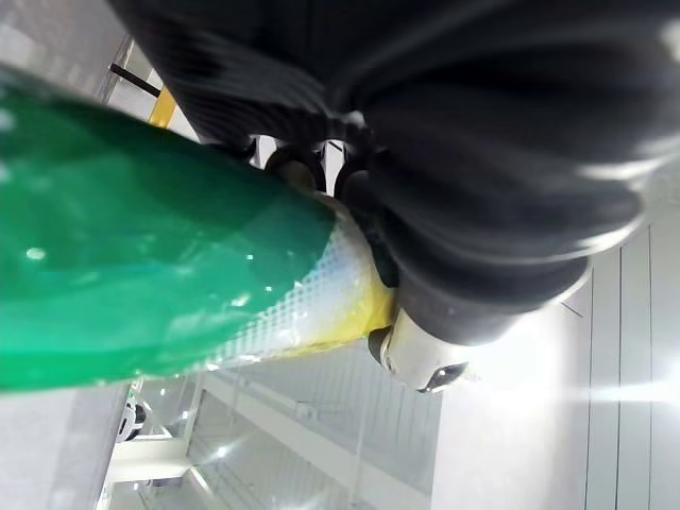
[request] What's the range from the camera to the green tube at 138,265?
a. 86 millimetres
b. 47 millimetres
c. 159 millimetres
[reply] b.
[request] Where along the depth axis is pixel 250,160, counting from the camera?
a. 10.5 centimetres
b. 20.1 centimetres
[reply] a.
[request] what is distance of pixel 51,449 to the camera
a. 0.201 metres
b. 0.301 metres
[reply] b.
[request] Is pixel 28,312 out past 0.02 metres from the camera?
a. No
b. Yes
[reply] b.
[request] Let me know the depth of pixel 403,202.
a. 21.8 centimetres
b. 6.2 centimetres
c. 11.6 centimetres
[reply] b.
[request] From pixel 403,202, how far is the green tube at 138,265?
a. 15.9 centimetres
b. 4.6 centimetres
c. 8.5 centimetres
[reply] b.
